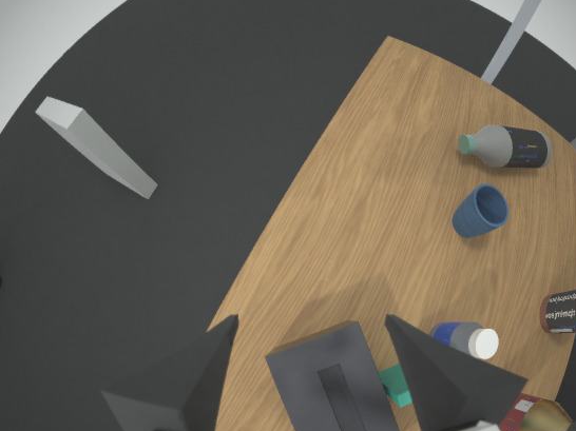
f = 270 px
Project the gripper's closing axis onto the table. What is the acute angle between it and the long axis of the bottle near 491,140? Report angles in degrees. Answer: 6
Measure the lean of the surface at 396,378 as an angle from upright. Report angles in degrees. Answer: 0
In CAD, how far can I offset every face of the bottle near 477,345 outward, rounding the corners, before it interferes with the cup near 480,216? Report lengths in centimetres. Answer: 11.4
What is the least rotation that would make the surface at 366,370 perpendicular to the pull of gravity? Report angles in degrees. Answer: 0
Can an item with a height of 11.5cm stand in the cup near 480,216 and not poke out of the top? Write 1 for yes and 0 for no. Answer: 0
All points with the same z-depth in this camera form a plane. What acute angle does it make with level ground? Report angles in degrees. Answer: 22
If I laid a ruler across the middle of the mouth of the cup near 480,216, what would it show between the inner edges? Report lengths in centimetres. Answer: 5.0
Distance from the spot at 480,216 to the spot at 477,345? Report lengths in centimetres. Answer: 14.8
